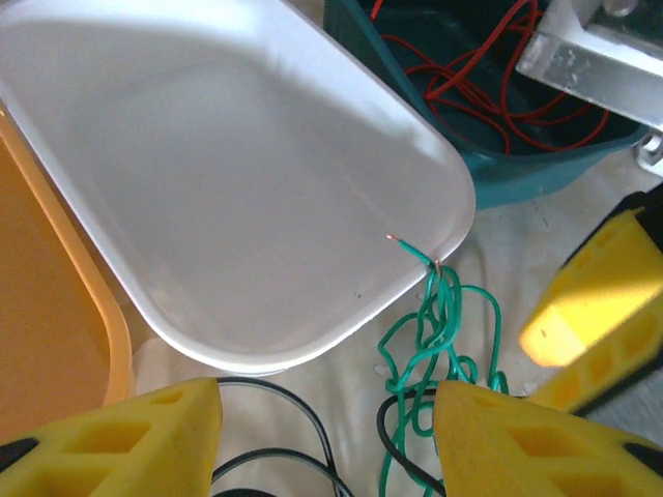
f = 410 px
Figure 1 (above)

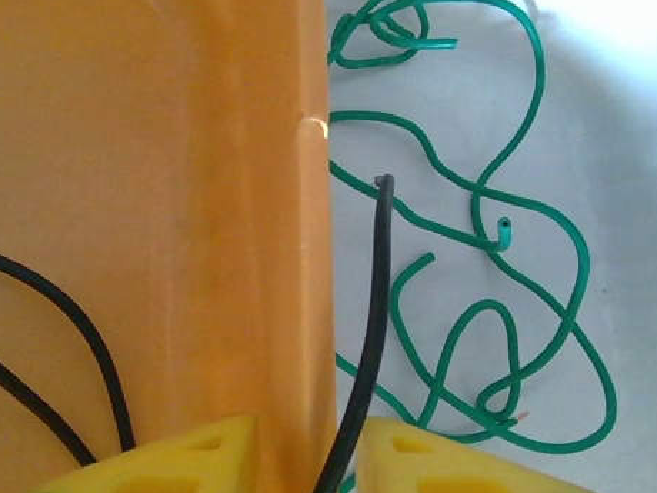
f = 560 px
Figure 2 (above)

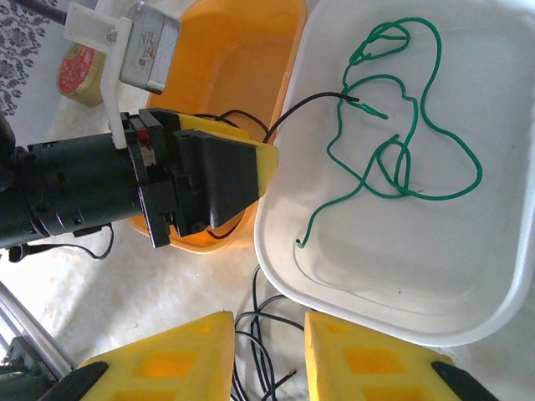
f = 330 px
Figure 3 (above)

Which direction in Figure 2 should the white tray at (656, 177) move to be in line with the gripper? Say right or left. left
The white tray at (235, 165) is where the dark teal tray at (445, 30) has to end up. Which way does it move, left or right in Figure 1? left
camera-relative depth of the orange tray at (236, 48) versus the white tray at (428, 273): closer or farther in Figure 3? farther
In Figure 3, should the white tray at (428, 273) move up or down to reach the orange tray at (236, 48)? up
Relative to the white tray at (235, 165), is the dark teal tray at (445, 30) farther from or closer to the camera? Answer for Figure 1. farther
